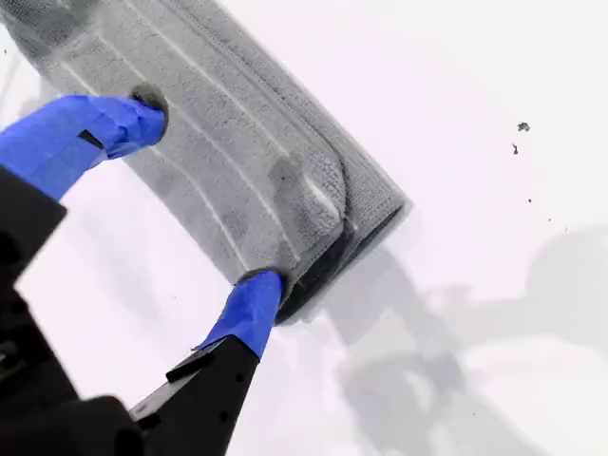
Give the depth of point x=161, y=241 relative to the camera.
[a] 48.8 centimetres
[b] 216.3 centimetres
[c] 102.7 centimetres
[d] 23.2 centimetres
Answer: [d] 23.2 centimetres
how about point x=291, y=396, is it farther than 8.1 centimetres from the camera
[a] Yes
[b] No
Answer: [a] Yes
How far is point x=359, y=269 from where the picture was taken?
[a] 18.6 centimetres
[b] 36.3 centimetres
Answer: [a] 18.6 centimetres
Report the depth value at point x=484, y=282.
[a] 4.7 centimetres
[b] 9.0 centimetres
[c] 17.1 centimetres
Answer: [c] 17.1 centimetres
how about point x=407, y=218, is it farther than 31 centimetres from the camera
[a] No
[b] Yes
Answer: [a] No
